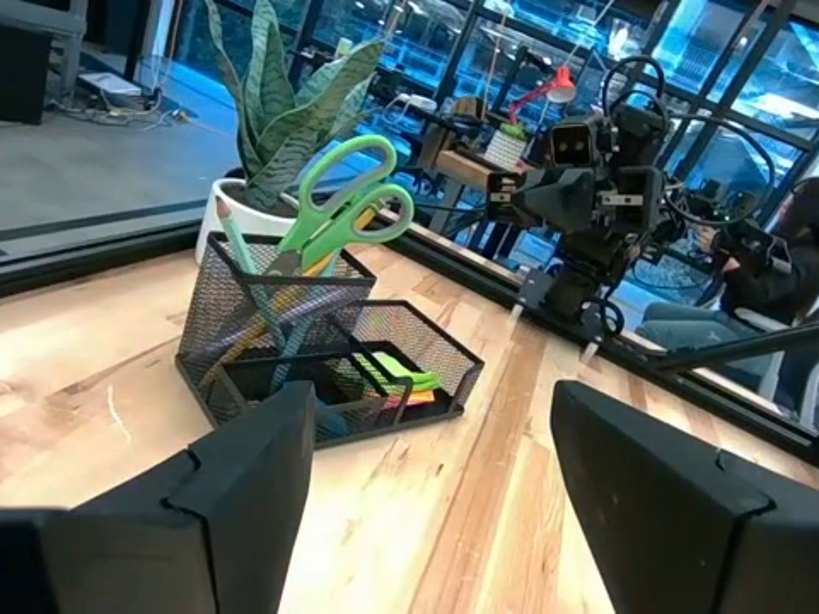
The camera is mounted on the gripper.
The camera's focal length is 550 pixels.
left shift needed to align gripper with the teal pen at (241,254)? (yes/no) yes
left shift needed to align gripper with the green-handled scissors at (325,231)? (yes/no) yes
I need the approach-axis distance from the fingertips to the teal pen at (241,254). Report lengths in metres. 0.250
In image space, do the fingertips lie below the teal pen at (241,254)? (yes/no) yes
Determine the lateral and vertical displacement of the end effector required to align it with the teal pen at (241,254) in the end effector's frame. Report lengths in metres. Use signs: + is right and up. [-0.105, -0.031]
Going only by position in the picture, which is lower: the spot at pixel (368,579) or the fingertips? the spot at pixel (368,579)
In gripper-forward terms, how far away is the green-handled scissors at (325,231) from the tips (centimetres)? 28.4
